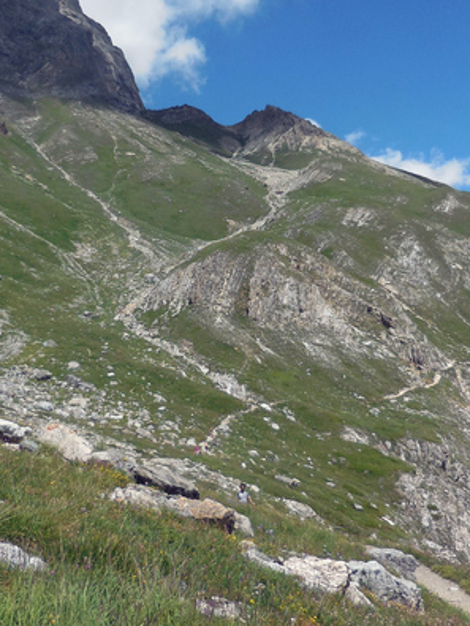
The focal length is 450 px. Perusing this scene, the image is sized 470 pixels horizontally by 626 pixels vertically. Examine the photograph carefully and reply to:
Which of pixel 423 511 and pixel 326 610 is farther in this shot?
pixel 423 511

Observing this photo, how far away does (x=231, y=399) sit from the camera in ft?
159

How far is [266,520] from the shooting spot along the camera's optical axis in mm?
19128

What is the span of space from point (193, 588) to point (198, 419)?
116 feet

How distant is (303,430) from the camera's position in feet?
158

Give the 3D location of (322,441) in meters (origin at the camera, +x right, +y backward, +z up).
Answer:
(8.32, -47.53, -12.02)

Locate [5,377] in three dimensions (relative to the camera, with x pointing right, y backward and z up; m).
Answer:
(-20.17, -40.36, -5.35)

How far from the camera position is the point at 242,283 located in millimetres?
69172

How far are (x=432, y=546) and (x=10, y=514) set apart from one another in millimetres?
40174

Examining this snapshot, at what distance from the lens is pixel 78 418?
113 ft

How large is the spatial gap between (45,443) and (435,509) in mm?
38855

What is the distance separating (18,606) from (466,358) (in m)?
80.8

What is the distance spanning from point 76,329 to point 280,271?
31361mm

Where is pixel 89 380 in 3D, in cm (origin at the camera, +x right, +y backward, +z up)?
(-1371, -4353, -597)

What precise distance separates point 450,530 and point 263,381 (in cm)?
2153

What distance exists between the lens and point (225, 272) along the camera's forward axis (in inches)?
2738

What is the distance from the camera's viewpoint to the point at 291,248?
75.0m

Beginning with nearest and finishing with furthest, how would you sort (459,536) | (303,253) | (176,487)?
1. (176,487)
2. (459,536)
3. (303,253)

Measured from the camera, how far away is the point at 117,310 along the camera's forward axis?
237 feet

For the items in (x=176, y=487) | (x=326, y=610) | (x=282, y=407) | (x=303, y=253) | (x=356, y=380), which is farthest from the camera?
(x=303, y=253)

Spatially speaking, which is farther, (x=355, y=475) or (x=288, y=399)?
(x=288, y=399)

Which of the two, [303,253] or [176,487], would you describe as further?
[303,253]

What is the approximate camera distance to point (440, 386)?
219 ft
